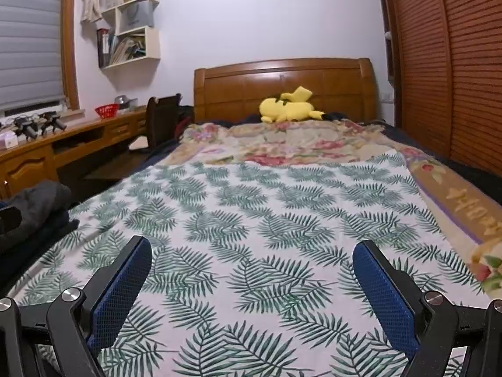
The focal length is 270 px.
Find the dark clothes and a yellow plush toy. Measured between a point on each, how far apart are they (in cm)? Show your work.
Dark clothes: at (36, 211), depth ≈ 49.3 cm
Yellow plush toy: at (290, 111), depth ≈ 186.8 cm
Difference across the image ≈ 93.4 cm
Depth difference = 186.8 − 49.3 = 137.5 cm
Distance = √(difference across the image² + depth difference²) = √(93.4² + 137.5²) = 166.2 cm
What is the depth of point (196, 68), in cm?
219.3
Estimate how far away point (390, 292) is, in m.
0.076
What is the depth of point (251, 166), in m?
1.144
